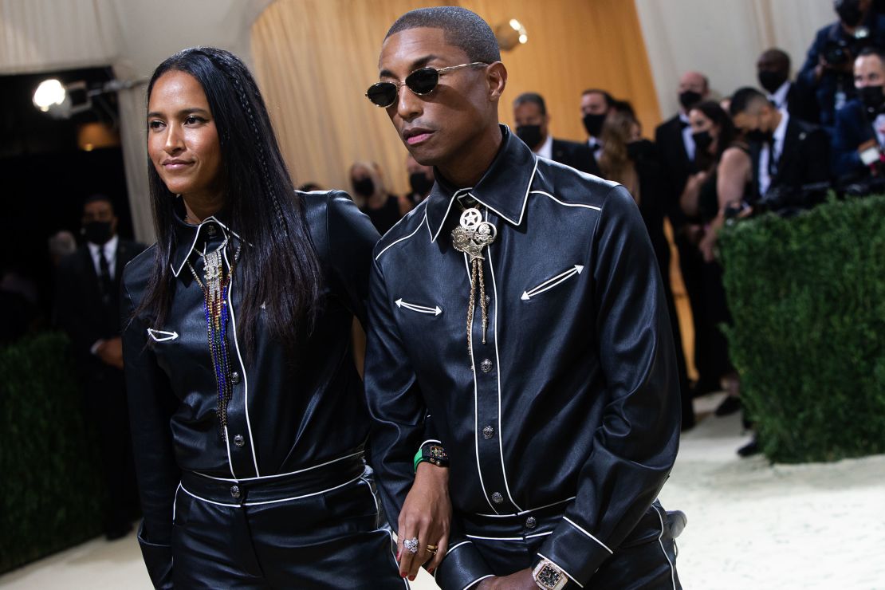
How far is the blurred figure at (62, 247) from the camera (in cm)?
917.2
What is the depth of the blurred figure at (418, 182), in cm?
757.8
